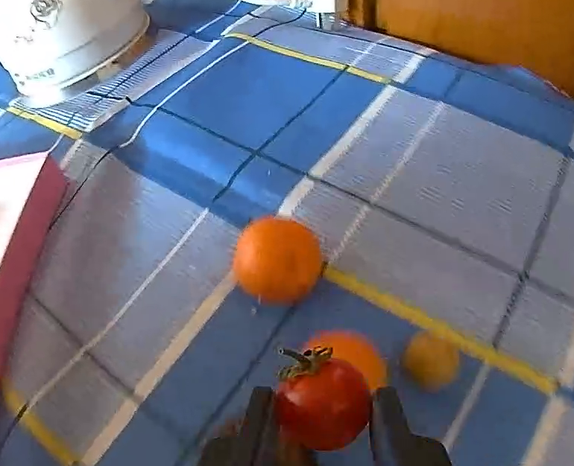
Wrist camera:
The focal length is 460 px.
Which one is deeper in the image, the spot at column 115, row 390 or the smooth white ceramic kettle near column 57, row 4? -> the smooth white ceramic kettle near column 57, row 4
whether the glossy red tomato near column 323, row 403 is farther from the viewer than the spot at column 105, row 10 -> no
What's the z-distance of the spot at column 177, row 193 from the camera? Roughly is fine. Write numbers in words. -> two hundred seventy-three millimetres
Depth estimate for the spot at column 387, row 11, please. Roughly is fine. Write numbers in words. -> three hundred sixty-four millimetres
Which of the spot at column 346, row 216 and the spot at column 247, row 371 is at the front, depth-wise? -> the spot at column 247, row 371
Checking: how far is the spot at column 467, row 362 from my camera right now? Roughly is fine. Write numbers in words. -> one hundred ninety-two millimetres
